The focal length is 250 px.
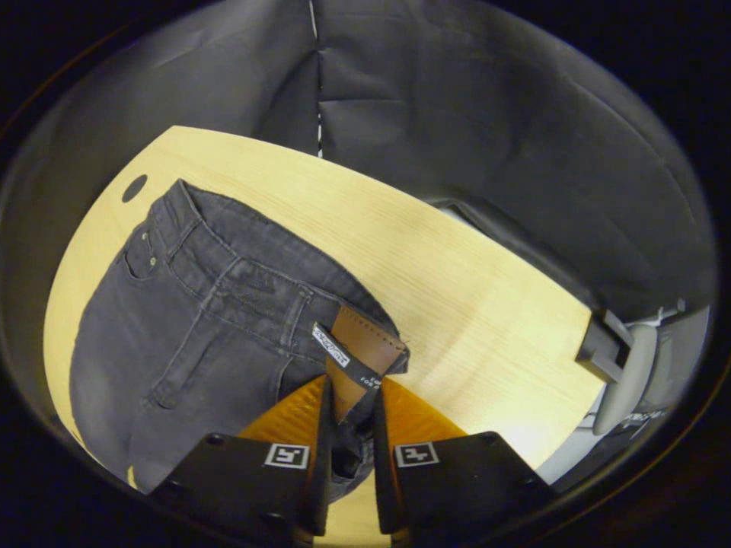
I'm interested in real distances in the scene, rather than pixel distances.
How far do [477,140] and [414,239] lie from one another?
648 millimetres

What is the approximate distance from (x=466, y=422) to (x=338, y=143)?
2.582ft

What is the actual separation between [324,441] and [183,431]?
149mm

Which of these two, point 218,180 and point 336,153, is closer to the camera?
point 218,180

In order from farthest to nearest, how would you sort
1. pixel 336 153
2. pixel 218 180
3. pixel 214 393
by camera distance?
pixel 336 153, pixel 218 180, pixel 214 393

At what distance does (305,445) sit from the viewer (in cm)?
6.3

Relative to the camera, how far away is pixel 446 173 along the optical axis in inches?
28.97

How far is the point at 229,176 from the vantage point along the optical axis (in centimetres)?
19.5

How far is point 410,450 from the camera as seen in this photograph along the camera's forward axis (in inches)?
2.39

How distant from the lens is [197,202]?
17.7 centimetres

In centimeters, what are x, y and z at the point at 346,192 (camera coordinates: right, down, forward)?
(-1.4, -7.5, 18.7)

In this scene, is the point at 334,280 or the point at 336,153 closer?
the point at 334,280

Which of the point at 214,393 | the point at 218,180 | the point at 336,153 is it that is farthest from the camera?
the point at 336,153

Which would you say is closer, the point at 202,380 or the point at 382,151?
the point at 202,380

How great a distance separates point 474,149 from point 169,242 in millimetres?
780

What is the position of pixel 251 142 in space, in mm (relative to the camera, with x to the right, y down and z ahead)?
(-125, -170, 216)

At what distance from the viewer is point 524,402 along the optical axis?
0.13 meters

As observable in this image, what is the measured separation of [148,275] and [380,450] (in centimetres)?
23.1

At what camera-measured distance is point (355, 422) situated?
115 millimetres

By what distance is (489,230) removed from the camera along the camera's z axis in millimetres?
917

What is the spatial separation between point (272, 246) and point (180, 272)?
0.273ft

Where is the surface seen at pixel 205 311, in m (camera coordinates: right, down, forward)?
(-0.114, 0.030, 0.145)

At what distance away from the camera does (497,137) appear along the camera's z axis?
1.718 feet
